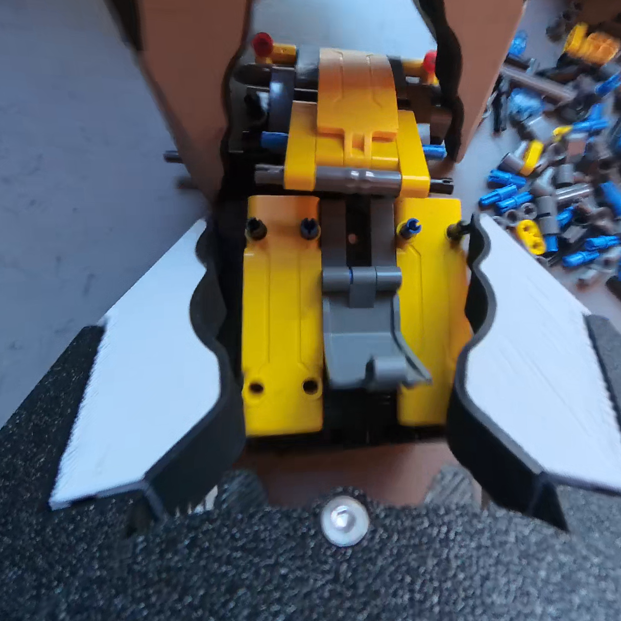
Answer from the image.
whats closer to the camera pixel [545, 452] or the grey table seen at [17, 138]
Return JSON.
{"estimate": "pixel [545, 452]"}
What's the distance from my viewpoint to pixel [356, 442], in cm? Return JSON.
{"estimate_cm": 13.7}
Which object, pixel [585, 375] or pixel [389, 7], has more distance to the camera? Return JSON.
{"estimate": "pixel [389, 7]"}
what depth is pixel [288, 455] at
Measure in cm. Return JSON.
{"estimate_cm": 16.0}
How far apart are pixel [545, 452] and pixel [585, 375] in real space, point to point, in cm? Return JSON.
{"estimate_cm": 2.0}
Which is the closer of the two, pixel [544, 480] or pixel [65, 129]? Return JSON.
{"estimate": "pixel [544, 480]"}
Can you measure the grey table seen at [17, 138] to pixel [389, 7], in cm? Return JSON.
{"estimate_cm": 16.3}
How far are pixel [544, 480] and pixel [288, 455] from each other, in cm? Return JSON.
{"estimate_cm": 11.0}
